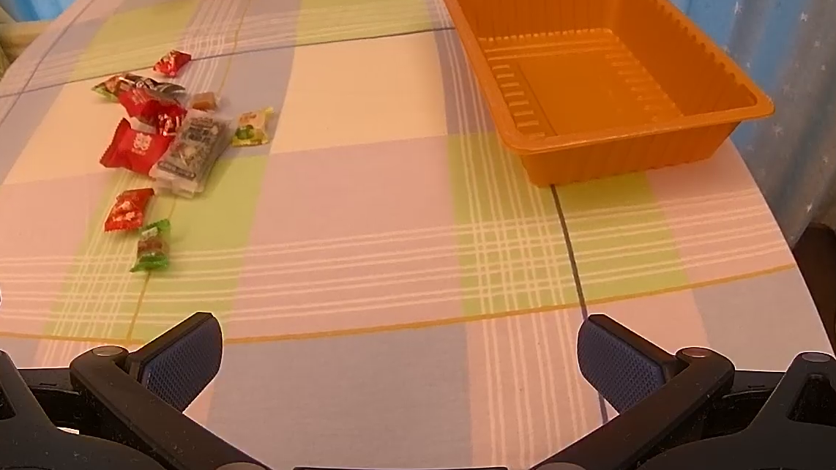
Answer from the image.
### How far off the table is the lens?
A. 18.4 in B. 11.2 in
B

